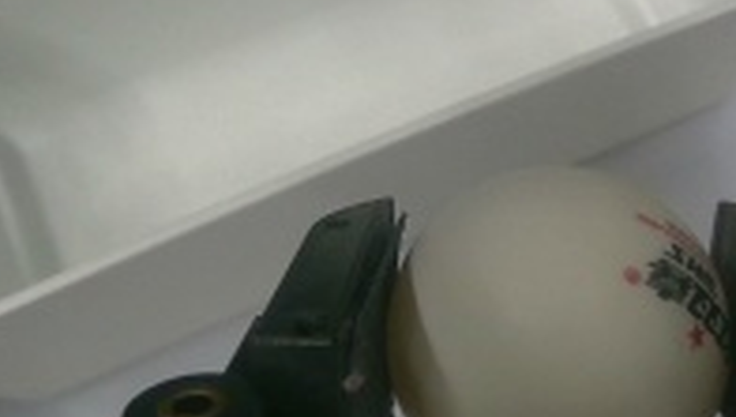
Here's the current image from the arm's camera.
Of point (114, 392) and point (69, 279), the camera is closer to point (69, 279).
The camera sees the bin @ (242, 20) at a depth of 27.8 cm.
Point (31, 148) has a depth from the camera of 28.1 cm.
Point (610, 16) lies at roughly 29.2 cm from the camera.
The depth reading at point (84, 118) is 28.3 cm.
